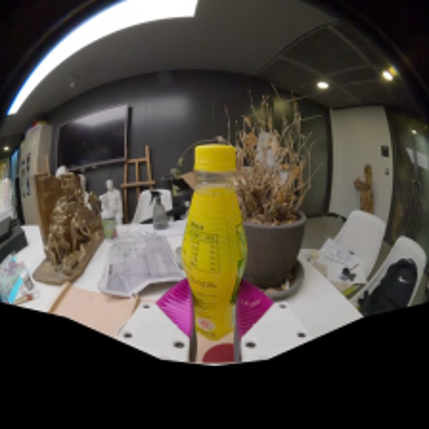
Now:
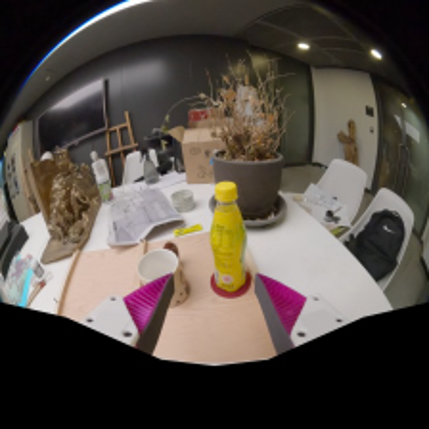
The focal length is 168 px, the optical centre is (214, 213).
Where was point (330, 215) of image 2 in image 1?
[346, 273]
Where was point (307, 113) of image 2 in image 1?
[325, 162]
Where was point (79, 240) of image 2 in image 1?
[71, 273]
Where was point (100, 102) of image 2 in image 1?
[122, 130]
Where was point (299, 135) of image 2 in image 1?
[317, 184]
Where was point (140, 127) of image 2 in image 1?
[159, 165]
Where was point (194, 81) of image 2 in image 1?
[216, 123]
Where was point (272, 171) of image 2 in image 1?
[293, 236]
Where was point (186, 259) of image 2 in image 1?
hidden
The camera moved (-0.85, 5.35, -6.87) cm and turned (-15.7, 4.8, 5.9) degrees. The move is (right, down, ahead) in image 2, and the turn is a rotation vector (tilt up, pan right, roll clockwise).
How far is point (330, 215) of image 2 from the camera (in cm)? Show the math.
Match in image 1: (346, 273)
Lens distortion: too large to triangulate
Depth ≈ 90.6 cm
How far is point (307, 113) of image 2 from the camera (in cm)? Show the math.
Match in image 1: (325, 162)
Lens distortion: too large to triangulate
Depth ≈ 282.3 cm
